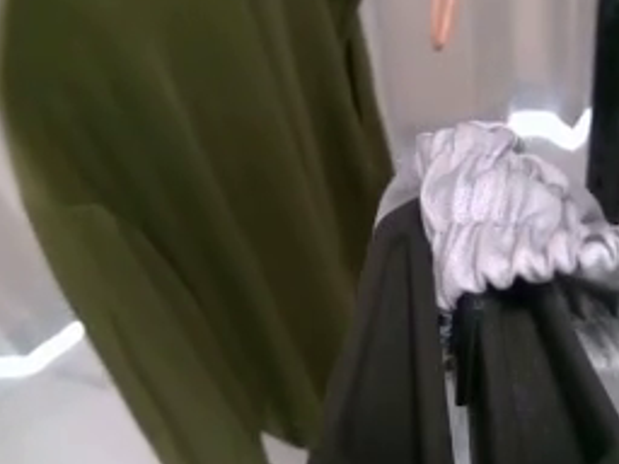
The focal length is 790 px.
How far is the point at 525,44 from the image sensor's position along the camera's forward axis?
157.1 centimetres

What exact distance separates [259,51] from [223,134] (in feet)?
0.215

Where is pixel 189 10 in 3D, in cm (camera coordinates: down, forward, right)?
(-12.3, 44.5, -6.5)

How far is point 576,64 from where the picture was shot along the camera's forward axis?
1598 millimetres

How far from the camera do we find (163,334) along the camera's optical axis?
43.3 cm

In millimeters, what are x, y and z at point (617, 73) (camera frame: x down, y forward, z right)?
(-140, 677, 275)

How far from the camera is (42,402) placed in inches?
56.29

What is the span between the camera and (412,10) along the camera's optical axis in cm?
140.9

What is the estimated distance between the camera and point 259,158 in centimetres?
53.1

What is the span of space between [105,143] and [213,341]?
15.8cm

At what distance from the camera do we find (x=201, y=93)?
0.467 meters

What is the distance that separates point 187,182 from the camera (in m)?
0.454

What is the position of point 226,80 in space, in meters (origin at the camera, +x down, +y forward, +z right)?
(-0.091, 0.483, -0.049)

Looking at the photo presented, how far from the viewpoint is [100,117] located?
39.4cm

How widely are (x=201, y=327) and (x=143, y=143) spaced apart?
0.124m
